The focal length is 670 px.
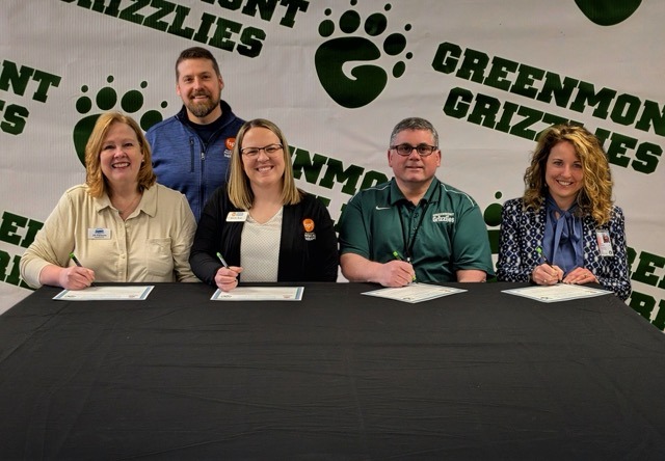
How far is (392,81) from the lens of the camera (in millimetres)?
3414

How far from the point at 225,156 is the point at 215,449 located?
2.04 meters

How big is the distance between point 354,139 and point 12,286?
1937mm

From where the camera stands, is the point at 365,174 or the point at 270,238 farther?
the point at 365,174

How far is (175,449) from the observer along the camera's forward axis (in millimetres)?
961

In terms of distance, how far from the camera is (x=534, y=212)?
7.92 feet

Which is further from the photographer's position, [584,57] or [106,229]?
[584,57]

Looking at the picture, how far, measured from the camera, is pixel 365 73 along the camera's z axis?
11.2 feet

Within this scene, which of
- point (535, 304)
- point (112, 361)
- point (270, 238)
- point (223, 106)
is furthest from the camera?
point (223, 106)

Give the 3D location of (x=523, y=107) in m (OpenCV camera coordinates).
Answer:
(0.98, -0.63, 3.44)

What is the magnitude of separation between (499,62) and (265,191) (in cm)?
168

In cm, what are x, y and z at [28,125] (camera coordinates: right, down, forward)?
(-155, -54, 342)

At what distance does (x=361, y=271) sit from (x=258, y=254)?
1.18 ft

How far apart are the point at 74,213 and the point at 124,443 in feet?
4.82

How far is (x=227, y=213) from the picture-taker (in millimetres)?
2318

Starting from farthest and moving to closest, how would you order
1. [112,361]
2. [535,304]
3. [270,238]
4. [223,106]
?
[223,106]
[270,238]
[535,304]
[112,361]

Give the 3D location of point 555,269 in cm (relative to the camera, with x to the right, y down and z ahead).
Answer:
(70, 12, 212)

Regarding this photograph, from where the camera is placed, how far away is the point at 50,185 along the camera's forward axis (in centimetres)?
344

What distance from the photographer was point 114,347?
4.78 ft

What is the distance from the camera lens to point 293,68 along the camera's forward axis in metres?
3.41

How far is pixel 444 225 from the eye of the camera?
2.47 metres

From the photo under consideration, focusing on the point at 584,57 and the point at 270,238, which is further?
the point at 584,57

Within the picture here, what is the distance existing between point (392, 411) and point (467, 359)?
12.8 inches
